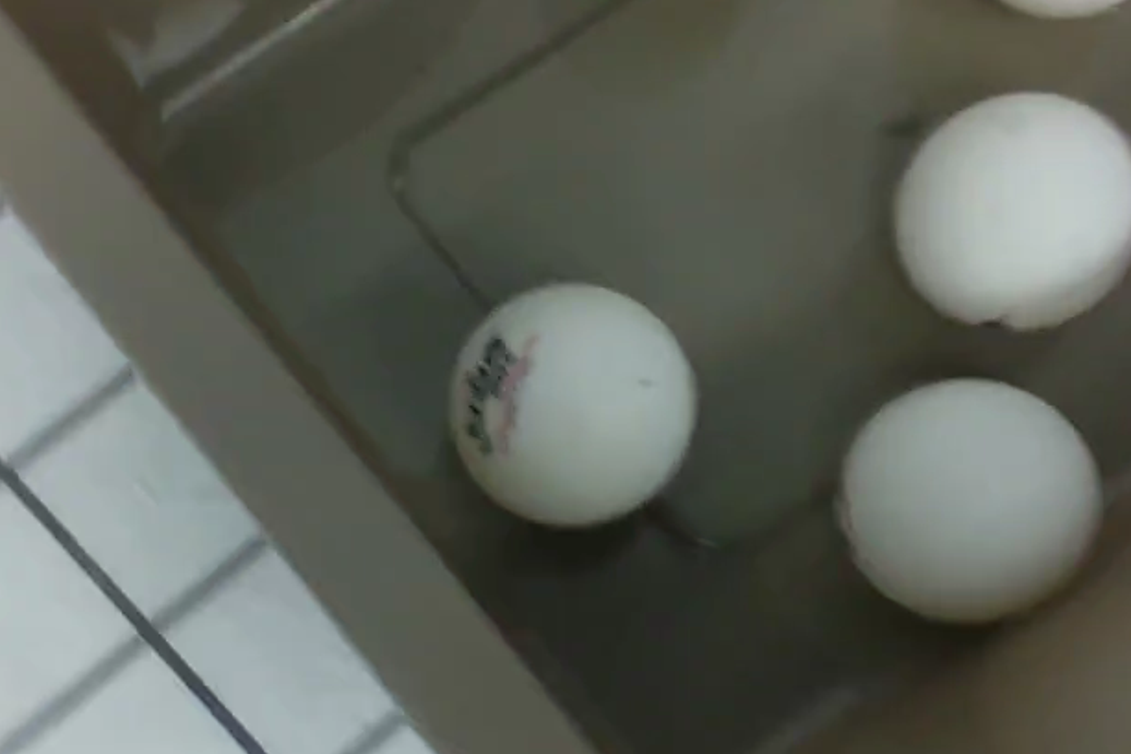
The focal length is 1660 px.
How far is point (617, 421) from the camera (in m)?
0.26
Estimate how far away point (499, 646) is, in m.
0.19
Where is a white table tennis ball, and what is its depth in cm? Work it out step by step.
Location: (574, 375)
Edges: (454, 376), (690, 435)
Apparent size = sqrt((690 - 454)^2 + (435 - 376)^2) = 243 px
Real size: about 3.9 cm
Distance = focal length * real size / apparent size = 1660 * 3.9 / 243 = 26.6 cm
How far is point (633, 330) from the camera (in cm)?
25.8
